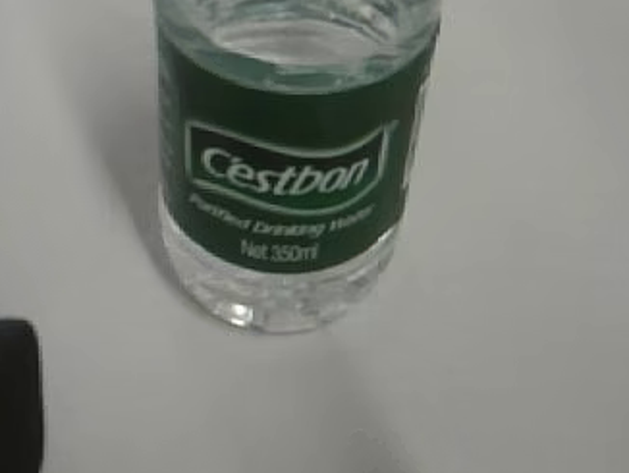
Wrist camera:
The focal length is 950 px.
Prompt: Is the target, the bottle at (296,74), left or right of where the fingers are?
Response: left

Prompt: How far ahead of your fingertips is the bottle at (296,74), counting only the way the gripper faces in millimeters? Number only.
Response: 62

Prompt: Looking at the wrist feed, should the fingers be moved up or down to point at the bottle at (296,74)?
Response: up

